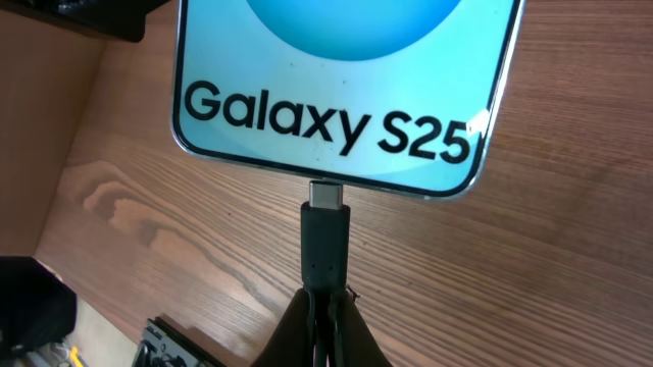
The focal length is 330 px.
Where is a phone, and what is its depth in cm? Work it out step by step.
Pixel: (341, 91)
Edges: (173, 98), (501, 98)
Size in the image = 501 − 173 = 328 px
True size ≈ 7.1 cm
Distance from the camera = focal length × true size ÷ size in the image = 330 × 7.1 ÷ 328 = 7.1 cm
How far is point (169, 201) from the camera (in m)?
0.52
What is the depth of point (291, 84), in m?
0.07
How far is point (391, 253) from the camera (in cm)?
35.8
